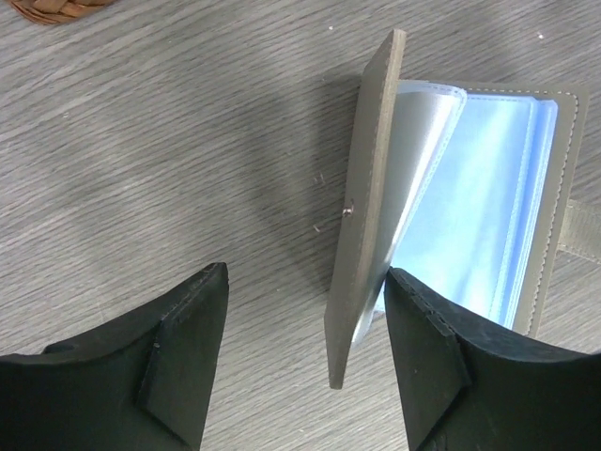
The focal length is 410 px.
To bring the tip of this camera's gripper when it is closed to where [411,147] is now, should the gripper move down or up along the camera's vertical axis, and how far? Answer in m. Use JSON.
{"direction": "up", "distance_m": 0.044}

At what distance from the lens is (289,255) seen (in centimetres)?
18.5

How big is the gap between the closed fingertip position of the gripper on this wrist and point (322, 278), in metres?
0.041

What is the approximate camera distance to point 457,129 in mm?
151

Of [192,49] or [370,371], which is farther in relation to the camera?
[370,371]

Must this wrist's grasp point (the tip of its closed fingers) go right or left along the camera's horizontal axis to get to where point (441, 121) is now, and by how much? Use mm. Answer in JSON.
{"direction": "right", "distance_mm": 43}

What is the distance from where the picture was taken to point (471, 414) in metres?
0.071

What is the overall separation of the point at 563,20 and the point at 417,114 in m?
0.119

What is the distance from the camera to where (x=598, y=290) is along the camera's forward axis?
21.3cm

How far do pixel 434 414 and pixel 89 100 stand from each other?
0.163 metres

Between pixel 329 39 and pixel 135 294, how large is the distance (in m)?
0.137

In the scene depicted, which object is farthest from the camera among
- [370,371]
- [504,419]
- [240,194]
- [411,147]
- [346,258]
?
[370,371]

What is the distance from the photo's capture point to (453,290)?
164 millimetres

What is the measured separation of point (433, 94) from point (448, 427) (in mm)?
93

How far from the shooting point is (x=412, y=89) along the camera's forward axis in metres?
0.129

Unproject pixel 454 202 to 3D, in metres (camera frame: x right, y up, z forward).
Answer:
(0.061, 0.009, 0.157)

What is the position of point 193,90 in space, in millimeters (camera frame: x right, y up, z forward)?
(-43, 55, 167)

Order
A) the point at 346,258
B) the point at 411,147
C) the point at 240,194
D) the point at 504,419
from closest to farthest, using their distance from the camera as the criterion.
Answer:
the point at 504,419, the point at 411,147, the point at 346,258, the point at 240,194

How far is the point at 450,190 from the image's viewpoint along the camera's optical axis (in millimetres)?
156

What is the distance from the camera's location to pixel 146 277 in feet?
0.583

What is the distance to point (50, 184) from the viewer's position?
6.52 inches

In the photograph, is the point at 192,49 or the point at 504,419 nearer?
the point at 504,419

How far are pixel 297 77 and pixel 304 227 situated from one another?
65 millimetres

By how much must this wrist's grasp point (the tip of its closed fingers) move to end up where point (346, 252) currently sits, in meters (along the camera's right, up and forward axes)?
(0.017, 0.009, 0.005)

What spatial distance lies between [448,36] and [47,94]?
0.553 feet

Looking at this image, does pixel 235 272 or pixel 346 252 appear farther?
pixel 235 272

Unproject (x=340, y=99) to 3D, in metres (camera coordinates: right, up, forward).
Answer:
(0.017, 0.055, 0.176)
